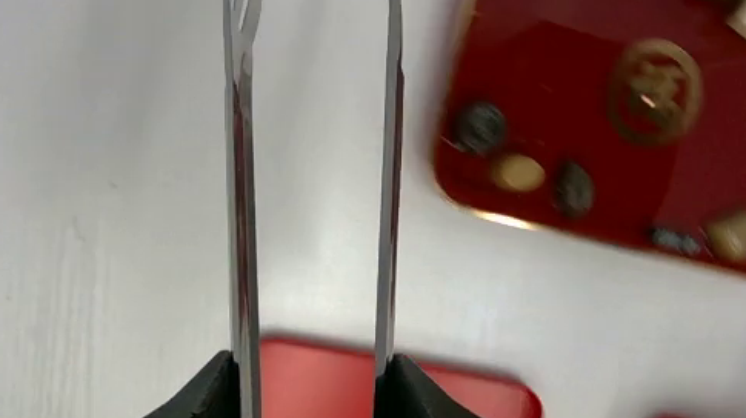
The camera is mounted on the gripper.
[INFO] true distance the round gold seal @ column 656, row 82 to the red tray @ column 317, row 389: 253 mm
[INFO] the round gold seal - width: 53 mm
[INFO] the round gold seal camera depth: 327 mm
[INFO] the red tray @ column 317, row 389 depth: 351 mm
